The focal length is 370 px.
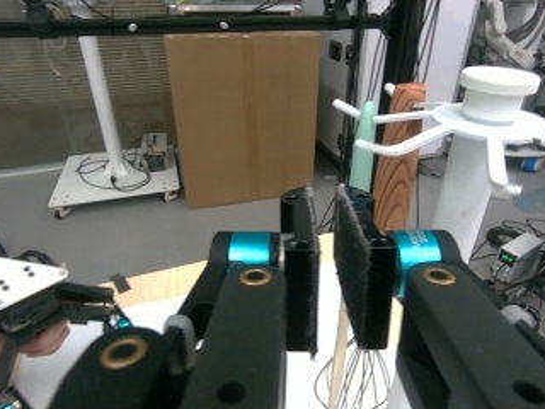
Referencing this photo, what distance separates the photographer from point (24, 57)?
2.10 m

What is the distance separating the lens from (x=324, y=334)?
0.56m

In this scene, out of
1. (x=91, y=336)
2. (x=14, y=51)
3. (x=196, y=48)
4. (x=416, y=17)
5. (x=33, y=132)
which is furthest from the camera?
(x=33, y=132)

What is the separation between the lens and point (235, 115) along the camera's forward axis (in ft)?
6.09

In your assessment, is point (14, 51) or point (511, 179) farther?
point (511, 179)

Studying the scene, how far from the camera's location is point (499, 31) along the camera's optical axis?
7.196ft

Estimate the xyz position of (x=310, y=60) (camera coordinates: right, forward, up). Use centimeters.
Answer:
(19.1, 182.0, 71.2)

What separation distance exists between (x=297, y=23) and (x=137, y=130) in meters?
1.61

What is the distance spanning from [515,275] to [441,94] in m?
1.27

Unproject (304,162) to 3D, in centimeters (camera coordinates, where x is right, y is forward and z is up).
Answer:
(18.2, 210.7, 23.8)

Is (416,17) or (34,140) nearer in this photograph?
(416,17)

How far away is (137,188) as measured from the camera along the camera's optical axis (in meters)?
2.08

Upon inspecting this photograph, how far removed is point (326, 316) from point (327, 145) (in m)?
1.96

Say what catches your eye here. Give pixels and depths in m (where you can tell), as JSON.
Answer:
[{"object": "mint-handled utensil", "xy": [361, 169]}, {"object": "cardboard box", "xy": [244, 109], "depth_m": 1.853}, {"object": "brown-handled whisk", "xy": [338, 367]}]

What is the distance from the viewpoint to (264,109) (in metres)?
1.88

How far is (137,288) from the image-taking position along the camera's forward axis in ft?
2.20

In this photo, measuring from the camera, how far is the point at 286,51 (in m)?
1.77

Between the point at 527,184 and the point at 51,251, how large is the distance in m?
2.69
